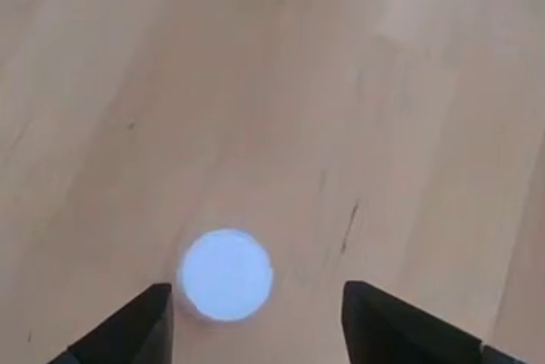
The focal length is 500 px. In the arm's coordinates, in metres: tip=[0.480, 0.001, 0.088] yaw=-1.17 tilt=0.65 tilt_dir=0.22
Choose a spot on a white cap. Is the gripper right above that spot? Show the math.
White cap: at (226, 270)
Going straight down, the gripper lands at: (241, 323)
Error right in the image ≈ -0.004 m
Error up in the image ≈ 0.015 m
Image right, in the arm's axes = (cos(yaw), sin(yaw)) = (cos(-1.17), sin(-1.17)) = (0.390, -0.921)
Image up, in the arm's axes = (-sin(yaw), cos(yaw)) = (0.921, 0.390)
Move = error right × image right + error up × image up = -0.004 × (0.390, -0.921) + 0.015 × (0.921, 0.390) = (0.012, 0.010) m
New position = tip + move = (0.480, 0.001) + (0.012, 0.010) = (0.492, 0.011) m
Distance to move = √(0.012² + 0.010²) = 0.016 m
Lined up (within 0.02 m)? 0.016 < 0.02, so yes
